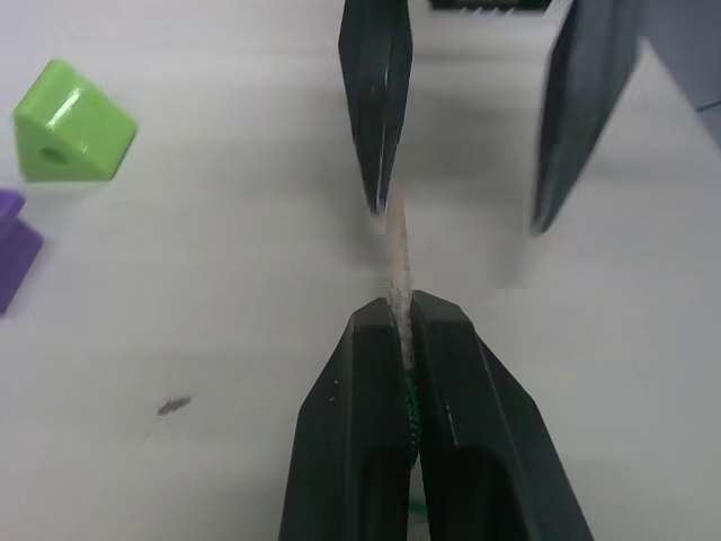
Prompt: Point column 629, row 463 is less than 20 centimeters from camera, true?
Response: yes

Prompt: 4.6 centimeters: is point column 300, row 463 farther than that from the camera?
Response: yes

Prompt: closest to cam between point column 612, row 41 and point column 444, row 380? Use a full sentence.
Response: Comparing point column 612, row 41 with point column 444, row 380, the nearer to the camera is point column 444, row 380.

